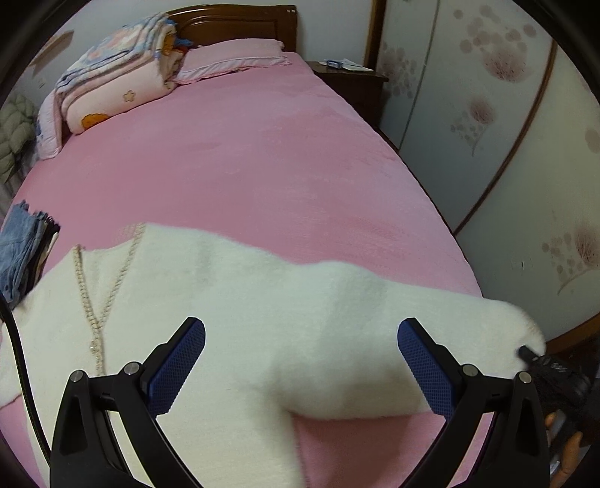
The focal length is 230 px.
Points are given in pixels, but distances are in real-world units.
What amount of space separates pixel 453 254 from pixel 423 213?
9.3 centimetres

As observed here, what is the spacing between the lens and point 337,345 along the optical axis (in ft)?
0.764

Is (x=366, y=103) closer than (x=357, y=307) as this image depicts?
No

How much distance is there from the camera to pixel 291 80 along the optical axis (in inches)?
30.94

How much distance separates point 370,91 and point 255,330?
5.228 ft

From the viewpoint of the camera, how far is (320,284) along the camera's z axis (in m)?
0.267

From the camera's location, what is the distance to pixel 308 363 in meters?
0.221

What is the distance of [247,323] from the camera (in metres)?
0.246

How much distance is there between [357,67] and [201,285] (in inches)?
63.25

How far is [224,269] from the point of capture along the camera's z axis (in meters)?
0.289

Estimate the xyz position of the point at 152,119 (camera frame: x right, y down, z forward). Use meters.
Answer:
(-0.539, -0.493, 0.614)

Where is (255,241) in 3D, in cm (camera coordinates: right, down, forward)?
(-6.4, -1.9, 32.7)

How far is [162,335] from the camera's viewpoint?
0.774ft

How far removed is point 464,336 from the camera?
0.799 feet

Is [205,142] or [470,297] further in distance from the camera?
[205,142]

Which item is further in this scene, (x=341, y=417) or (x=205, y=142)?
(x=205, y=142)

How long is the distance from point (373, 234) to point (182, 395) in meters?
0.336
